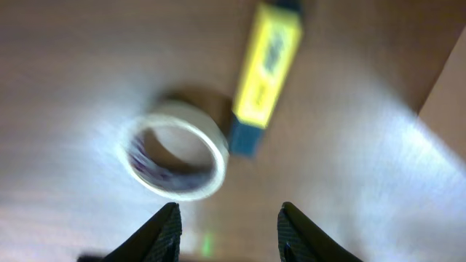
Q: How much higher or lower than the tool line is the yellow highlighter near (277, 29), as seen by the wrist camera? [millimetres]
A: 65mm up.
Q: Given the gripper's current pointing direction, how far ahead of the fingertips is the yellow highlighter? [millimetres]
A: 91mm.
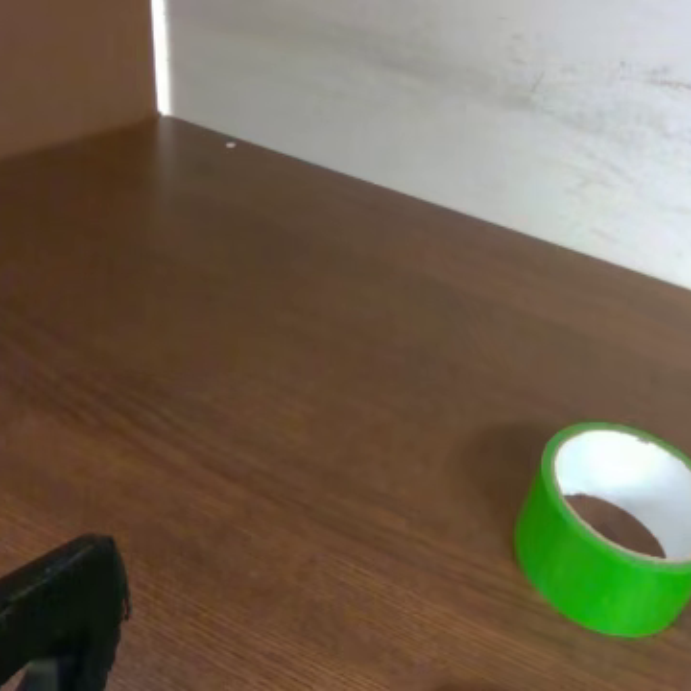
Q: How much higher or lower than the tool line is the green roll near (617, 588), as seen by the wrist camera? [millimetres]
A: 134mm down.
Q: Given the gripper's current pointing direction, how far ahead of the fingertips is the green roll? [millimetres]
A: 120mm.
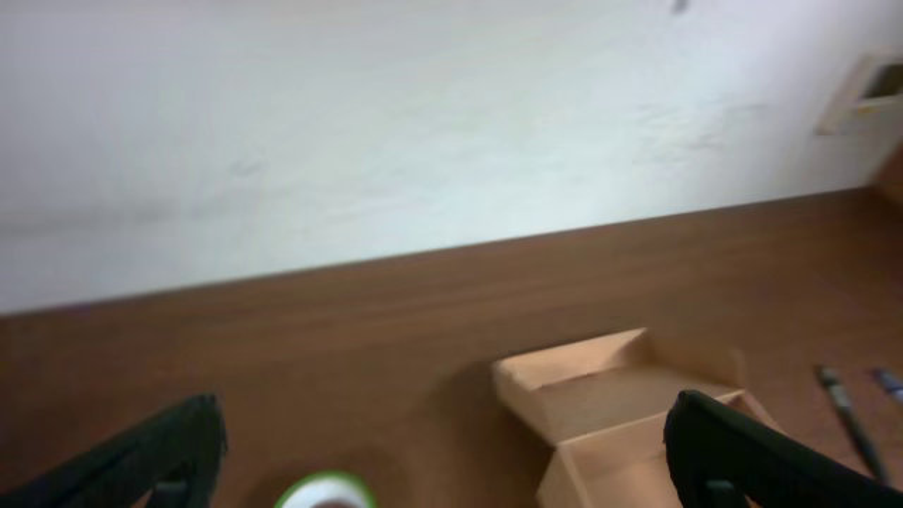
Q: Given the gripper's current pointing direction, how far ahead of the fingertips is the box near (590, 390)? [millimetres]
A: 297mm.
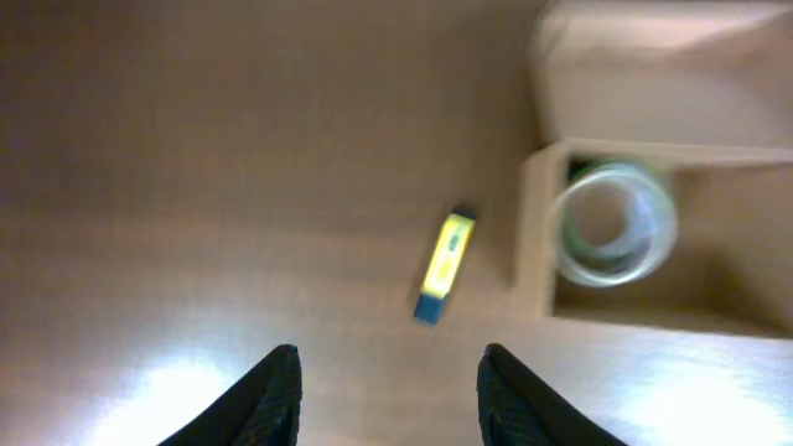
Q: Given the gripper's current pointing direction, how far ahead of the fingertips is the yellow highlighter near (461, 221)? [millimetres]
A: 275mm.
